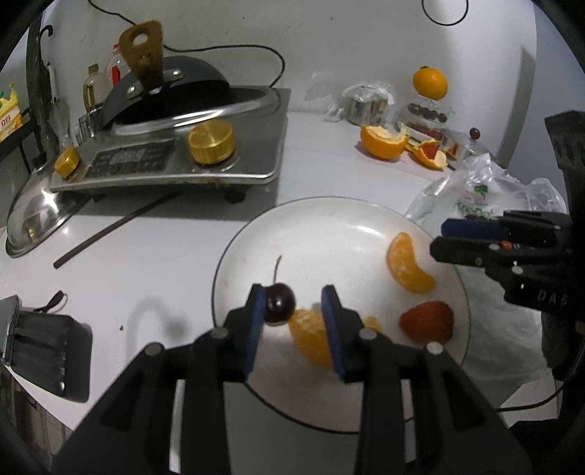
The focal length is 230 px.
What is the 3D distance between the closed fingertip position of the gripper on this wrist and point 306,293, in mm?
33

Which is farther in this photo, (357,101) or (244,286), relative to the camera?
(357,101)

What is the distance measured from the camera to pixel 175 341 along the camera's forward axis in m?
0.131

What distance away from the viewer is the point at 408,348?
0.070 meters

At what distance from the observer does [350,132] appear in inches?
18.02

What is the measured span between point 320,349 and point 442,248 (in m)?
0.104

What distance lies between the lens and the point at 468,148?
328mm

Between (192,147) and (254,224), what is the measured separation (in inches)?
3.12

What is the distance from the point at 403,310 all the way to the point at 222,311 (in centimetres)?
13.0

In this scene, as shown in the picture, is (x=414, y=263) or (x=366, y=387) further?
(x=414, y=263)

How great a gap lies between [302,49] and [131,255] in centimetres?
60.1

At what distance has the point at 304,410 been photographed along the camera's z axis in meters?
0.088

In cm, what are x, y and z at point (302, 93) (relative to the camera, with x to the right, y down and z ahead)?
(3.1, -39.5, 53.1)

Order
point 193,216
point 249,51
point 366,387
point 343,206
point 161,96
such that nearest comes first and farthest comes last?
point 366,387, point 343,206, point 193,216, point 161,96, point 249,51

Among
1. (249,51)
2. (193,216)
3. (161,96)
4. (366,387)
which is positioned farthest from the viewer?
(249,51)

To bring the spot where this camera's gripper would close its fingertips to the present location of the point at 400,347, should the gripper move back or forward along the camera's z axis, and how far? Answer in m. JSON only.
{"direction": "back", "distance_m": 0.058}

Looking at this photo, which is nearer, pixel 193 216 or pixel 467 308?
pixel 467 308

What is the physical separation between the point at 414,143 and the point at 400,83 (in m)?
0.212

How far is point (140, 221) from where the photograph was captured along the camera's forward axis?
8.50 inches

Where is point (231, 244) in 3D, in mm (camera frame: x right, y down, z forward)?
(-42, 6, 154)

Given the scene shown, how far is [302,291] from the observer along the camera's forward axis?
16.2cm

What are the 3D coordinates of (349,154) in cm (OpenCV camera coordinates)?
(10.1, -14.2, 36.3)

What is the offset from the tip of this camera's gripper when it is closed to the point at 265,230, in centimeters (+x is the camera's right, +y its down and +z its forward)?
(-2.0, -3.9, 4.9)

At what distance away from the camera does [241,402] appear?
10.7 centimetres

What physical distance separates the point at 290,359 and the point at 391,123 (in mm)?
695

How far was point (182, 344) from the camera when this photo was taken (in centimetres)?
13.1

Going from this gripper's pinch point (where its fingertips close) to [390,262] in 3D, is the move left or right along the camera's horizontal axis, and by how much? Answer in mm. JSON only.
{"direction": "right", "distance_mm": 83}
